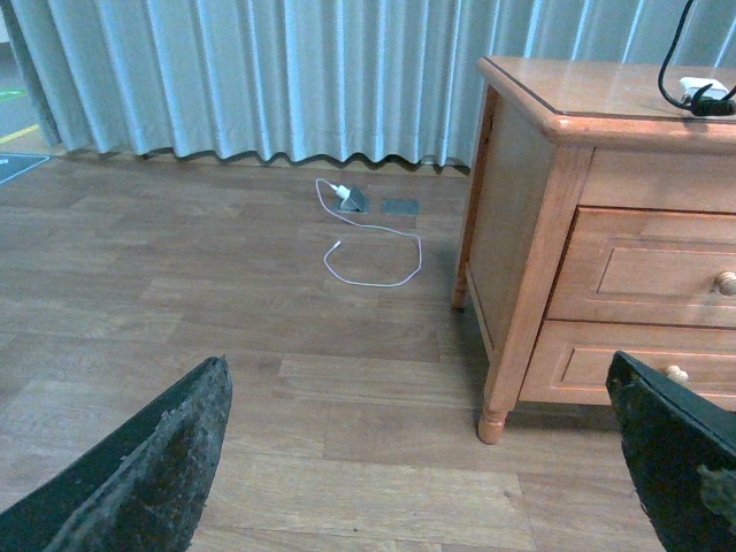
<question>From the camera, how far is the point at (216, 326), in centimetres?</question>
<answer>97</answer>
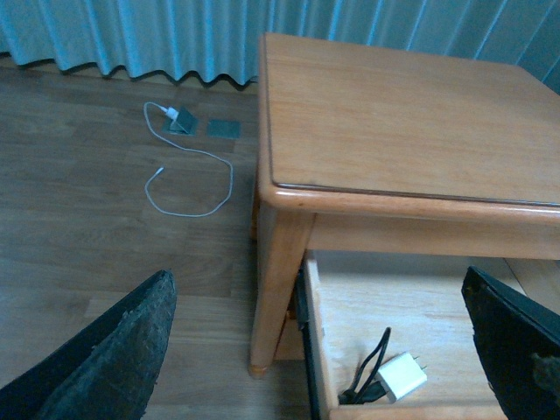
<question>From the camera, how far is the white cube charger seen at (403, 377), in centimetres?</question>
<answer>39</answer>
